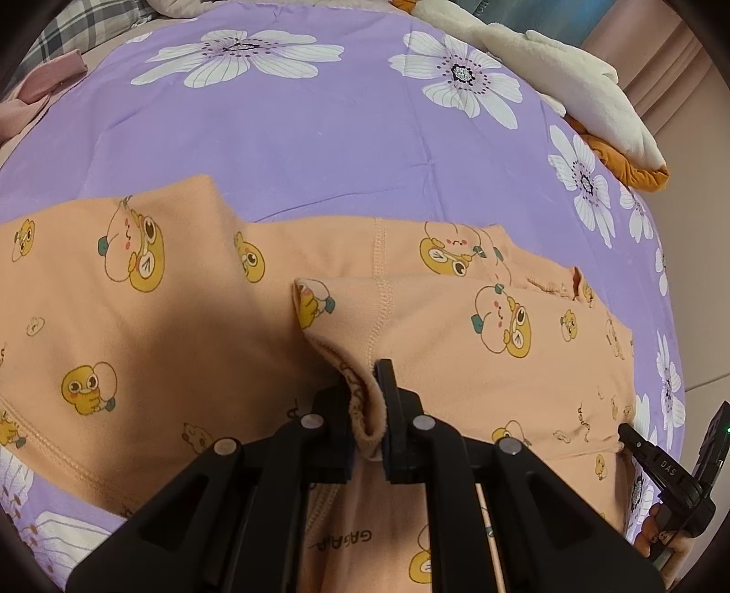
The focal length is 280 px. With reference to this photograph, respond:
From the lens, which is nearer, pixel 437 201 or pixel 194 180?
pixel 194 180

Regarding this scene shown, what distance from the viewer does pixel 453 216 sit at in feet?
0.59

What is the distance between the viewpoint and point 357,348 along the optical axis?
0.328ft

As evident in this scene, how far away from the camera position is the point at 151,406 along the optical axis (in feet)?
0.24

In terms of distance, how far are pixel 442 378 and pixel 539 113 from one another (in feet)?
1.65

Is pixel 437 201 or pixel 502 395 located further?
pixel 437 201

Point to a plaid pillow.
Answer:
(82, 26)

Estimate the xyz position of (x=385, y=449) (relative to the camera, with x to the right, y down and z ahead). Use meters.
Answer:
(0.005, 0.043, 0.071)

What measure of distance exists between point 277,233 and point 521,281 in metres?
0.15

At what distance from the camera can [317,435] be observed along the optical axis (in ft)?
0.23

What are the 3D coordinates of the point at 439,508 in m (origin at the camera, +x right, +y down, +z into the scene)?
(0.015, 0.044, 0.045)

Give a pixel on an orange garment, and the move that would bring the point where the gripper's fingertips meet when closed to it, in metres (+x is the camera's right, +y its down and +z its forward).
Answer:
(160,319), offset (-0.076, -0.027, -0.047)

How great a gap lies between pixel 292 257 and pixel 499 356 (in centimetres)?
11.5

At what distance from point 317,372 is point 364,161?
0.14m

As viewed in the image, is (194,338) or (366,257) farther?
(366,257)

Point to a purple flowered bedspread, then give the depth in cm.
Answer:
(320, 137), 16.8 cm

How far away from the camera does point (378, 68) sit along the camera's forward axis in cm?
27.2

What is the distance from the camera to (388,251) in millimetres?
137

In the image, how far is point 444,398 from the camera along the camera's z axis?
113 mm

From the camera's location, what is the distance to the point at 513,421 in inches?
4.82
